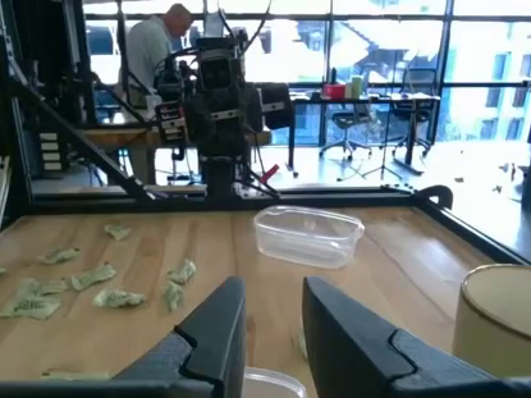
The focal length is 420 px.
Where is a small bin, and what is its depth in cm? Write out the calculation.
Location: (306, 236)
Opposite edges: (255, 227), (354, 244)
Span in the image = √((354 - 255)² + (244 - 227)²) = 100 px
Actual span ≈ 13.5 cm
Distance = focal length × actual span / span in the image = 420 × 13.5 / 100 = 56.7 cm
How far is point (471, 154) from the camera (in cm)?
454.5
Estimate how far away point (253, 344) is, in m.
0.396
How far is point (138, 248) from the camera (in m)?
0.605
